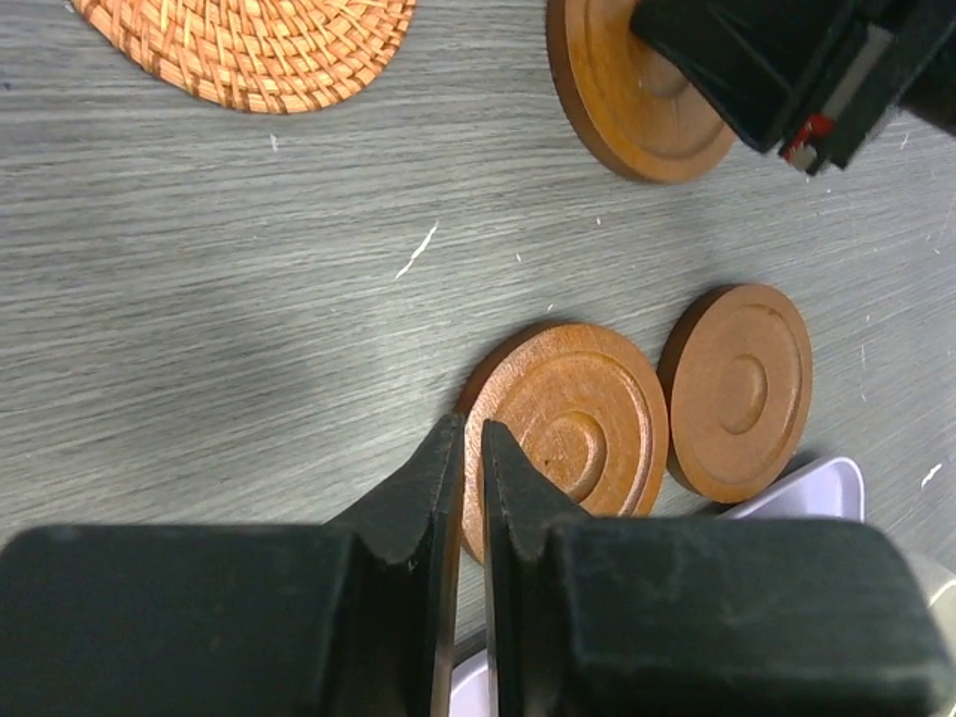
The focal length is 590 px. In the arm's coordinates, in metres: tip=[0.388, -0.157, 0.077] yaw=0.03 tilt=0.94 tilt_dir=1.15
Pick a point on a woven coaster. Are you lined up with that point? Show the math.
Woven coaster: pixel (254, 56)
Going straight down, the gripper lands at: (381, 399)
Error right in the image ≈ -0.043 m
Error up in the image ≈ 0.100 m
Image right, in the arm's axes = (cos(yaw), sin(yaw)) = (cos(0.03), sin(0.03)) = (1.000, 0.030)
Image up, in the arm's axes = (-sin(yaw), cos(yaw)) = (-0.030, 1.000)
Move = error right × image right + error up × image up = -0.043 × (1.000, 0.030) + 0.100 × (-0.030, 1.000) = (-0.046, 0.099) m
Goal = tip + move = (0.388, -0.157) + (-0.046, 0.099) = (0.342, -0.058) m
Length of the move = √((-0.046)² + 0.099²) = 0.109 m
Lined up (within 0.02 m)? 0.109 ≥ 0.02, so no
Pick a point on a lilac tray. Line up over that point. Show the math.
Lilac tray: pixel (825, 489)
Going straight down, the gripper lands at: (381, 399)
Error right in the image ≈ 0.284 m
Error up in the image ≈ -0.073 m
Image right, in the arm's axes = (cos(yaw), sin(yaw)) = (cos(0.03), sin(0.03)) = (1.000, 0.030)
Image up, in the arm's axes = (-sin(yaw), cos(yaw)) = (-0.030, 1.000)
Move = error right × image right + error up × image up = 0.284 × (1.000, 0.030) + (-0.073) × (-0.030, 1.000) = (0.286, -0.064) m
Goal = tip + move = (0.388, -0.157) + (0.286, -0.064) = (0.674, -0.221) m
Length of the move = √(0.286² + (-0.064)²) = 0.293 m
Already lined up (within 0.02 m)? 0.293 ≥ 0.02, so no
